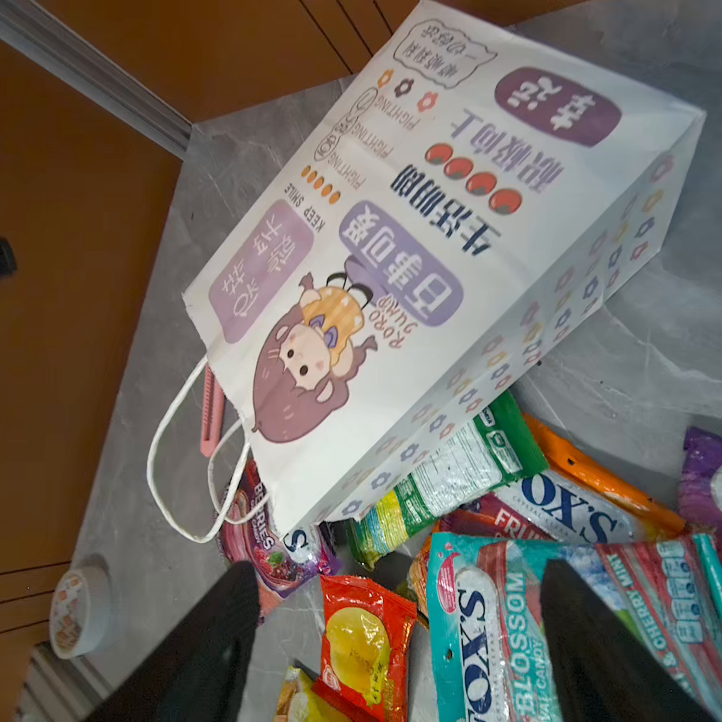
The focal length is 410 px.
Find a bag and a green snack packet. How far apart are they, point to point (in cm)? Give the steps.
Bag: pixel (469, 204), depth ≈ 20.4 cm
Green snack packet: pixel (490, 455), depth ≈ 27.4 cm
Offset across the image ≈ 13.8 cm
Depth offset = 27.4 − 20.4 = 7.0 cm
Total distance = √(offset across the image² + depth offset²) = √(13.8² + 7.0²) = 15.5 cm
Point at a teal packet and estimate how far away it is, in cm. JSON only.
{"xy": [485, 575], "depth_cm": 24.5}
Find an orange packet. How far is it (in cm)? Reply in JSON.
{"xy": [369, 618], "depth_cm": 30.7}
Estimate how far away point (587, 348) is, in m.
0.29
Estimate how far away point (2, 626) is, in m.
0.53
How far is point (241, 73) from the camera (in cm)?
52.0
